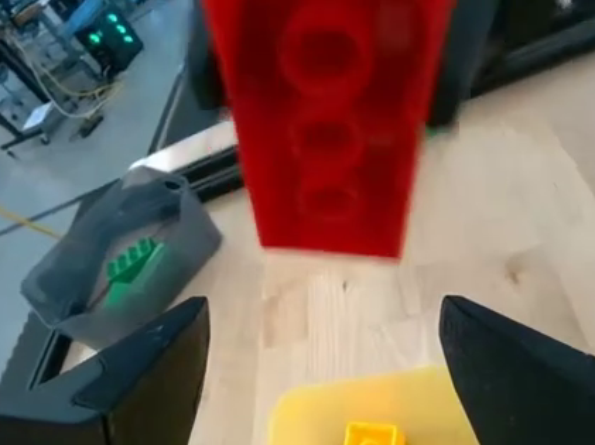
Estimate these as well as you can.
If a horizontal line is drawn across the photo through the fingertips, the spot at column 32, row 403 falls below it.
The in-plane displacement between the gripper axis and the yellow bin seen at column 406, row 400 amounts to 6.1 cm to the right and 11.8 cm down.
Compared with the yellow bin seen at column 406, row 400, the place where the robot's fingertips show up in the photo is higher.
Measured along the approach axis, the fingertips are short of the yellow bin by 12.0 cm.
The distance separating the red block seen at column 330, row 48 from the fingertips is 6.5 cm.
